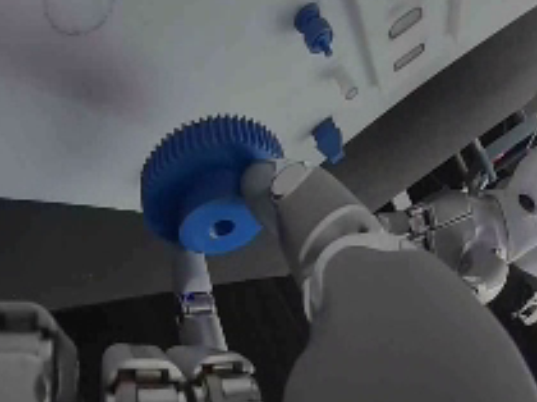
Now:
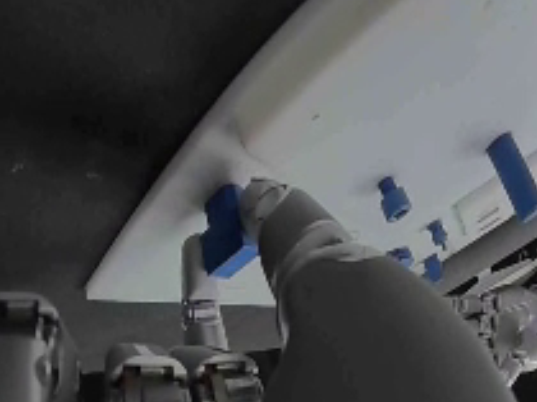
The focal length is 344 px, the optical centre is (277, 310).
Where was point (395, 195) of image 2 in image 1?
moved
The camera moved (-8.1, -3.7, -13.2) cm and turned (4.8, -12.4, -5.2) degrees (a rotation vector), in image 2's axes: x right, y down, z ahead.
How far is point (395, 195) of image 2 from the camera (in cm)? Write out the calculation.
Match in image 1: it moved, so can't triangulate
Depth by eye ≈ 14.2 cm
